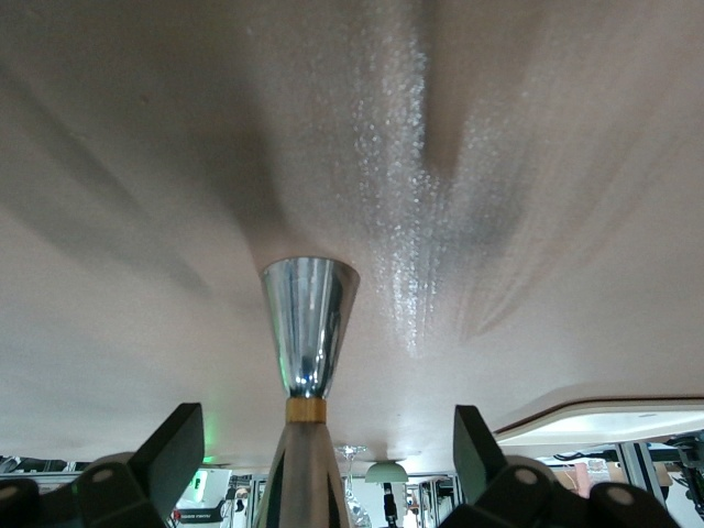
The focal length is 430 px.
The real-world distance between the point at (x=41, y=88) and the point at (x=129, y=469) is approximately nine centimetres.
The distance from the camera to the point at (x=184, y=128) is ten centimetres.
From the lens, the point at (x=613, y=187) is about thirteen centimetres away.
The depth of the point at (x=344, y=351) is twenty-six centimetres.
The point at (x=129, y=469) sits eleven centimetres from the camera.
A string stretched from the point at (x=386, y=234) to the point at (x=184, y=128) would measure seven centimetres.
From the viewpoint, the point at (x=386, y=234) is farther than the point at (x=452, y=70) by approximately six centimetres.
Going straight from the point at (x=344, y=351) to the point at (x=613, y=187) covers seventeen centimetres.
